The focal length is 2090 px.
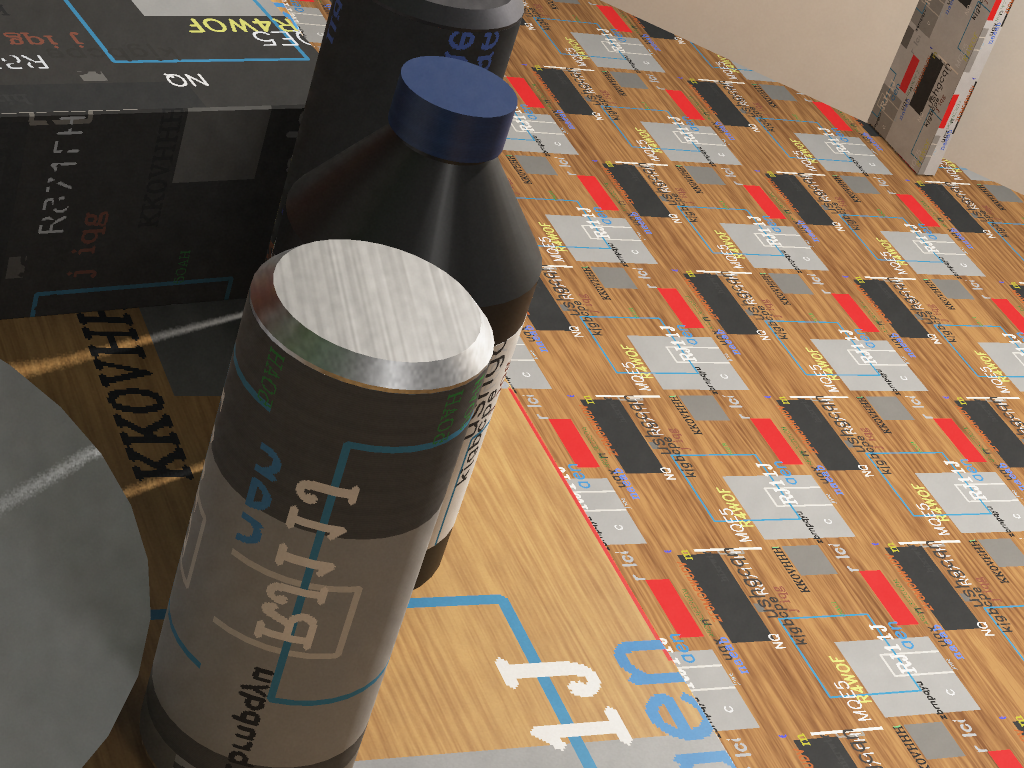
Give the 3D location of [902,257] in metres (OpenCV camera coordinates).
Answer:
(0.524, -0.170, 2.809)

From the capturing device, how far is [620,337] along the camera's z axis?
2.430 metres

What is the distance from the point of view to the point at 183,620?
1.545 feet

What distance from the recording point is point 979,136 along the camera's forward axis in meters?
3.082

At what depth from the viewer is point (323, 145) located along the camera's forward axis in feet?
1.969

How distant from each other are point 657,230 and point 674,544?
65.3cm

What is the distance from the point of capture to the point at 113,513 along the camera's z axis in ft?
1.770

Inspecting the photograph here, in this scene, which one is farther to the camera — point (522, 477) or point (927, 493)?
point (927, 493)

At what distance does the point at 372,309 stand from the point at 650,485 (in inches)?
70.01

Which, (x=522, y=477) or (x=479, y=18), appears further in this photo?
(x=522, y=477)

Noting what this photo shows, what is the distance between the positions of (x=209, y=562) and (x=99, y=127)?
0.190 meters

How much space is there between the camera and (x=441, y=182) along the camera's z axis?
515mm

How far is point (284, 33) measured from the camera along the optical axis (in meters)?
0.674

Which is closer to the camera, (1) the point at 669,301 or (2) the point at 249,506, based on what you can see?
(2) the point at 249,506

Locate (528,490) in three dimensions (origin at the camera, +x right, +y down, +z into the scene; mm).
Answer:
(5, 32, 632)

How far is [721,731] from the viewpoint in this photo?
6.270ft

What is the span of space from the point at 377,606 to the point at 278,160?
0.223 metres
